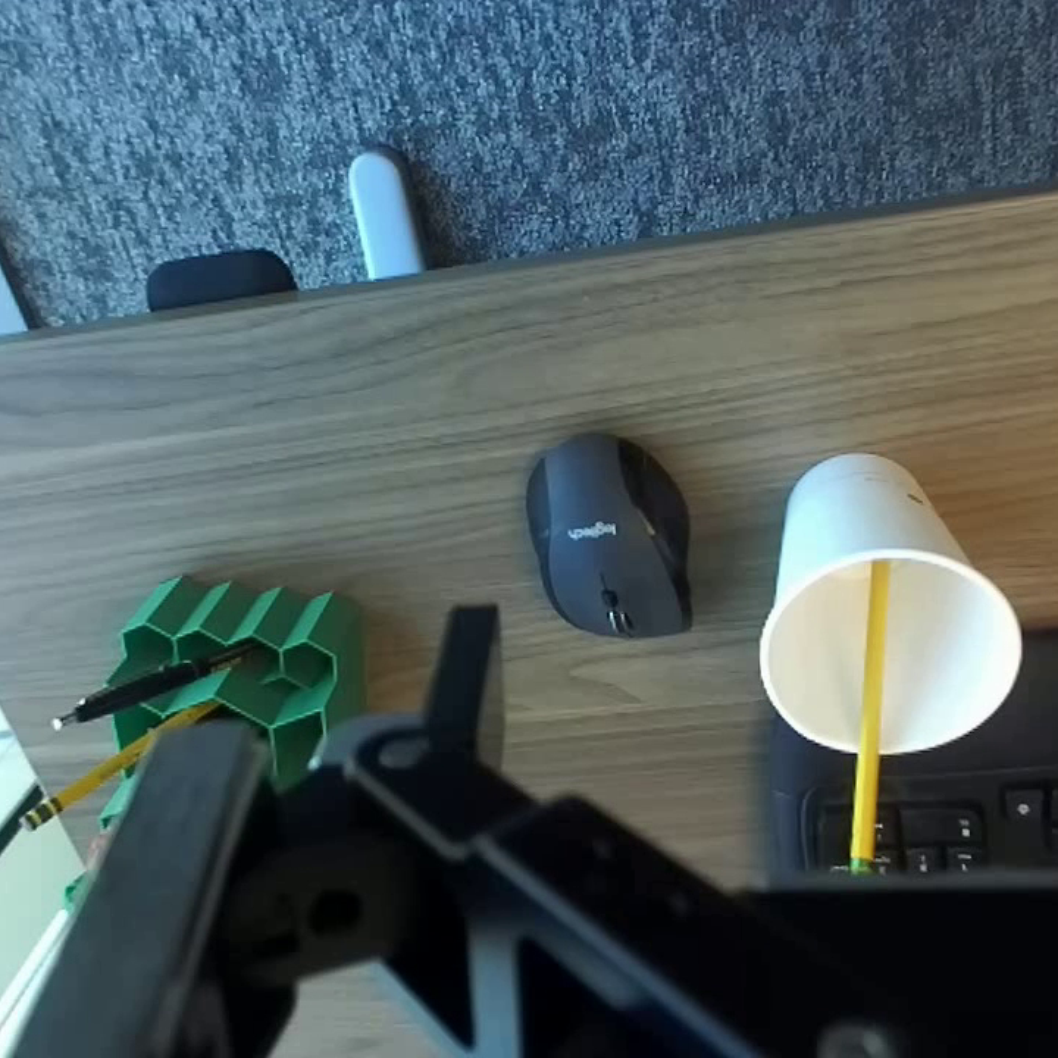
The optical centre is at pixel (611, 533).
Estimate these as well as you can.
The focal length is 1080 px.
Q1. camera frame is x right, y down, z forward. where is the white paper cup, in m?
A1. (0.098, -0.004, 0.405)

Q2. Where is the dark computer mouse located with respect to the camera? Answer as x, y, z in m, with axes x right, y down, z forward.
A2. (0.003, -0.004, 0.452)

